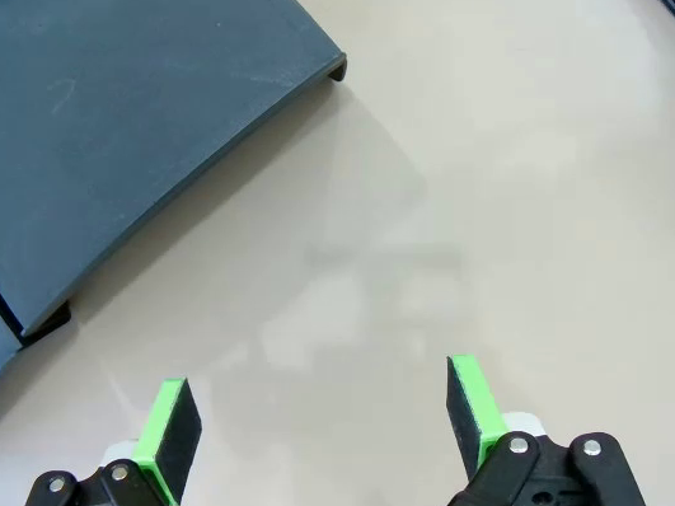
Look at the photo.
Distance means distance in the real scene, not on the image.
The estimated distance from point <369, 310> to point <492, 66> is 6.2 in.
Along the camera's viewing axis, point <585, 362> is 8.9 in out.
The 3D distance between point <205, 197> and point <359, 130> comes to 3.8 in.
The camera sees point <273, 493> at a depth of 9.4 in.
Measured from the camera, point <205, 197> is 10.1 in away.
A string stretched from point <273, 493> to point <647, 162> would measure 11.5 in.
